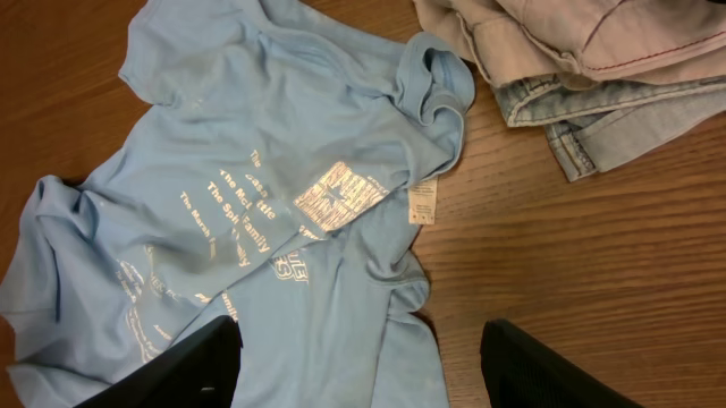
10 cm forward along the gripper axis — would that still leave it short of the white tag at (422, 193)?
yes
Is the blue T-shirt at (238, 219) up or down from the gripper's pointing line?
down
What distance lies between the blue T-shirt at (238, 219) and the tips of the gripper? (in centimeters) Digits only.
27.5
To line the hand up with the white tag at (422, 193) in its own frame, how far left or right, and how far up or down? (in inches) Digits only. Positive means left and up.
[-1.9, -1.7]
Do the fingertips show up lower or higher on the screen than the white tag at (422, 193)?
lower
